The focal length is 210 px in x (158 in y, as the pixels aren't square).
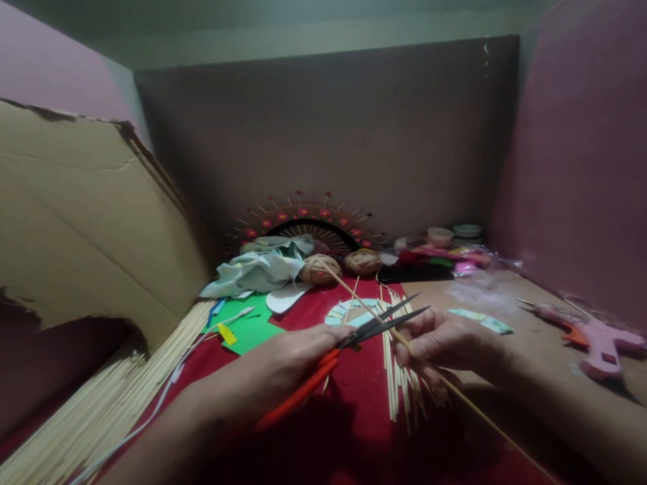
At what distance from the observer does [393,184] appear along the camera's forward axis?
582mm

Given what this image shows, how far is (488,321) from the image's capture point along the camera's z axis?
0.306m

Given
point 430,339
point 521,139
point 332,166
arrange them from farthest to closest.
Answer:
point 332,166 → point 521,139 → point 430,339

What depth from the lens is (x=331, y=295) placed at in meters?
0.438

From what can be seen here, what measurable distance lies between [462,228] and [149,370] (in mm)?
688

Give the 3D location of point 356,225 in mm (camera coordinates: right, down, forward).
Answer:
(93, -63, 587)

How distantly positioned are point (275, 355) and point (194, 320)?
0.300 meters

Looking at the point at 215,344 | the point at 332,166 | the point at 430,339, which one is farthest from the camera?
the point at 332,166

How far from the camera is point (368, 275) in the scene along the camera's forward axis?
0.475 meters

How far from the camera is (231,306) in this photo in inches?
17.05

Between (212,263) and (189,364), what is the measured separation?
29.2cm

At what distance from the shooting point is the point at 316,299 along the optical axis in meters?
0.429

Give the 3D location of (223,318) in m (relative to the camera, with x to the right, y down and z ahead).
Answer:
(-0.178, 0.182, 0.402)

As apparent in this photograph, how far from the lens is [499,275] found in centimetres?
42.7

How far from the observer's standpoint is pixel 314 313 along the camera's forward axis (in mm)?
389

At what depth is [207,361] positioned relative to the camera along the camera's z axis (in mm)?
318

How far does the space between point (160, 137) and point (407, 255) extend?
671mm

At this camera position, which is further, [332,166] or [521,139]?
[332,166]

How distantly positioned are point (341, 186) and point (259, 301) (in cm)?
41.1

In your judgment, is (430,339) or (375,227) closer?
(430,339)

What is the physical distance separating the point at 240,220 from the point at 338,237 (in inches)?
10.76

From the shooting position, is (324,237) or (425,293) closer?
(425,293)

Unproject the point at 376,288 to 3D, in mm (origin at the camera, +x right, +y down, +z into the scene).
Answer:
(110, 128, 438)
